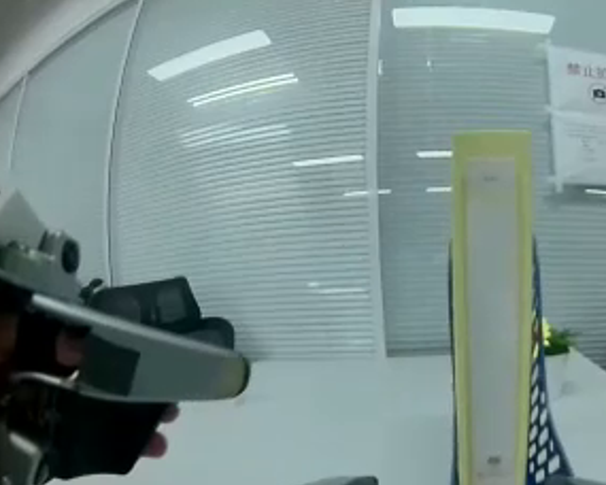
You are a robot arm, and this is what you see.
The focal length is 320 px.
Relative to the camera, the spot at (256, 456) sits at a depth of 0.47 meters.
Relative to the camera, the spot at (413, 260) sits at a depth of 0.89 meters.
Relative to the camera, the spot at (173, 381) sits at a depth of 0.15 meters.
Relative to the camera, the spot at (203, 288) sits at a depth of 1.17 meters.
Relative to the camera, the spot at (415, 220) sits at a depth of 0.90 meters.
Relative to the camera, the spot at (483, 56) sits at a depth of 0.85 meters.
